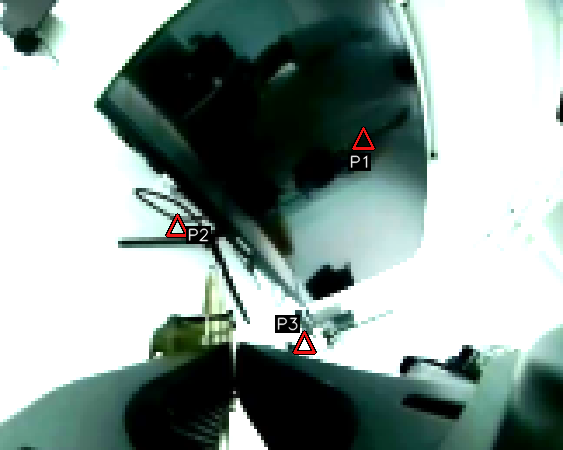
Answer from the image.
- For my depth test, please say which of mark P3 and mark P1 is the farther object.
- Mark P3.
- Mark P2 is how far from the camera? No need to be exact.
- 34cm.
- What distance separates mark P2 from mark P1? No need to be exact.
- 35cm.
